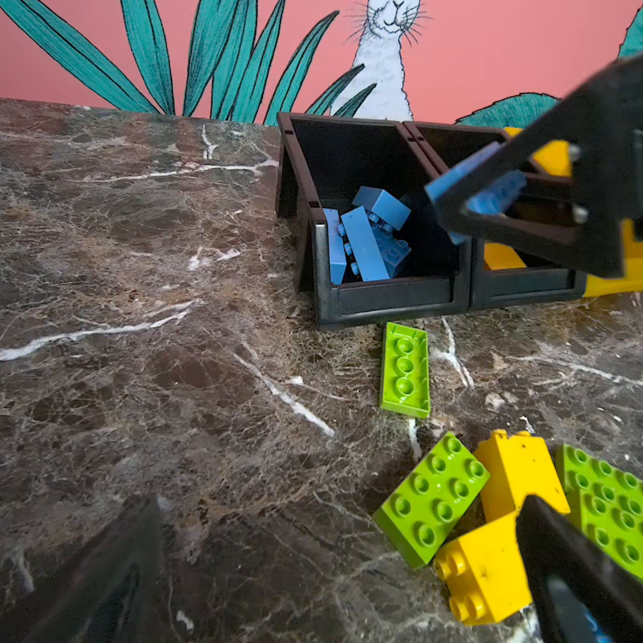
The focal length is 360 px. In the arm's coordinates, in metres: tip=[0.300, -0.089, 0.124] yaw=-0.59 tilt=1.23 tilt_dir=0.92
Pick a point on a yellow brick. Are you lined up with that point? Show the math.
Yellow brick: at (516, 459)
Going straight down, the gripper lands at: (287, 591)
Error right in the picture ≈ 0.121 m
Error up in the picture ≈ 0.053 m
Picture right, in the arm's axes = (cos(yaw), sin(yaw)) = (cos(-0.59), sin(-0.59)) = (0.831, -0.556)
Picture up, in the arm's axes = (-sin(yaw), cos(yaw)) = (0.556, 0.831)
Move = error right × picture right + error up × picture up = 0.121 × (0.831, -0.556) + 0.053 × (0.556, 0.831) = (0.130, -0.023) m
Goal = tip + move = (0.300, -0.089) + (0.130, -0.023) = (0.430, -0.112) m
Length of the move = √(0.130² + (-0.023)²) = 0.132 m
Lined up (within 0.02 m)? 0.132 ≥ 0.02, so no
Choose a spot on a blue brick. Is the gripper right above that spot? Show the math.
Blue brick: at (372, 198)
Going straight down, the gripper lands at: (287, 591)
Error right in the picture ≈ 0.046 m
Error up in the picture ≈ 0.249 m
Picture right, in the arm's axes = (cos(yaw), sin(yaw)) = (cos(-0.59), sin(-0.59)) = (0.831, -0.556)
Picture up, in the arm's axes = (-sin(yaw), cos(yaw)) = (0.556, 0.831)
Move = error right × picture right + error up × picture up = 0.046 × (0.831, -0.556) + 0.249 × (0.556, 0.831) = (0.177, 0.181) m
Goal = tip + move = (0.300, -0.089) + (0.177, 0.181) = (0.477, 0.092) m
Length of the move = √(0.177² + 0.181²) = 0.253 m
Lined up (within 0.02 m)? 0.253 ≥ 0.02, so no
